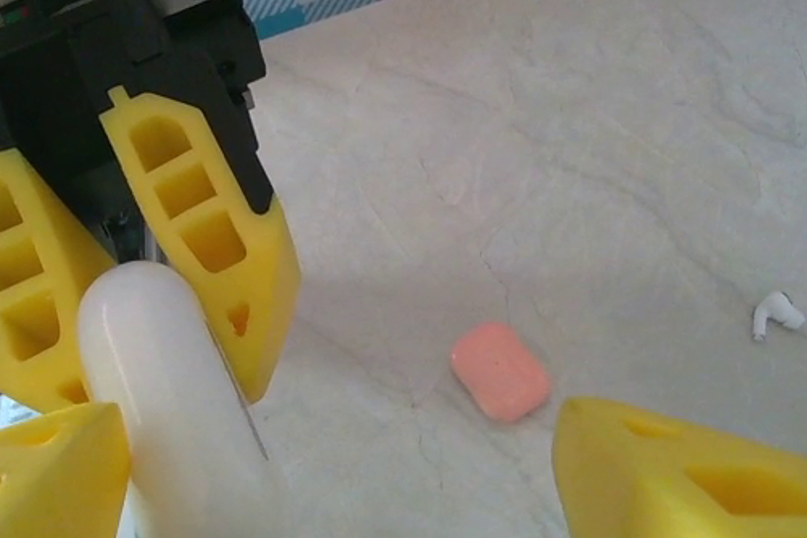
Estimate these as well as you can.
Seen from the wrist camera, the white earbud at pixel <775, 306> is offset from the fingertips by ten inches right.
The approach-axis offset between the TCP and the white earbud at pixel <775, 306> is nine inches.
